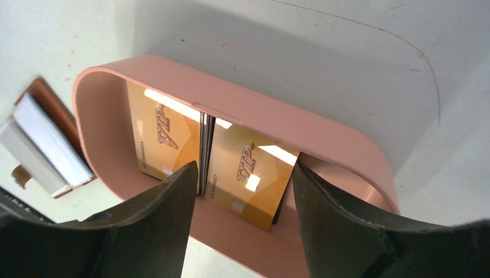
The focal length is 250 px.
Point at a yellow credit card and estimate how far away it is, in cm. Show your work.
Location: (252, 161)
Opposite edges: (210, 161), (284, 191)
Size in pixels = sqrt((284 - 210)^2 + (191 - 161)^2) = 80 px
Physical size ≈ 5.1 cm
Depth = focal length * physical size / size in pixels = 250 * 5.1 / 80 = 15.9 cm
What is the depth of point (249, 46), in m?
0.14
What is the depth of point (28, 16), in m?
0.19
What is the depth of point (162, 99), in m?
0.15
